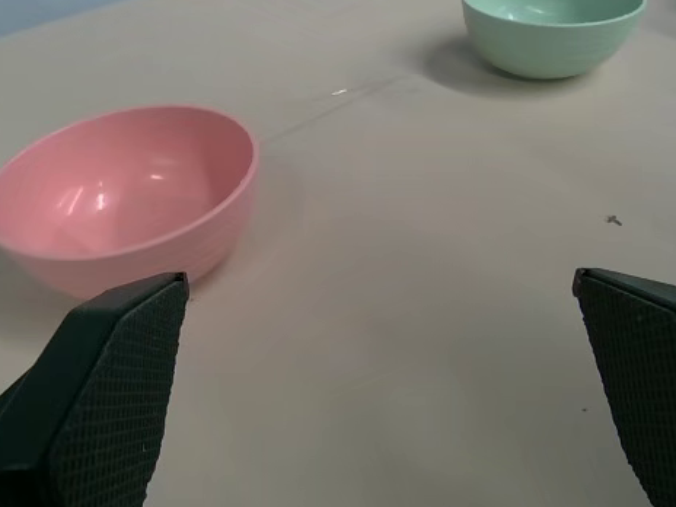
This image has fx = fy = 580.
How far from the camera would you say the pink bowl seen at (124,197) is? Roughly 32.9 centimeters
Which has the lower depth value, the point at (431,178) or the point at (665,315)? The point at (665,315)
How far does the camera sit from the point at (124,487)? Roughly 7.2 centimeters
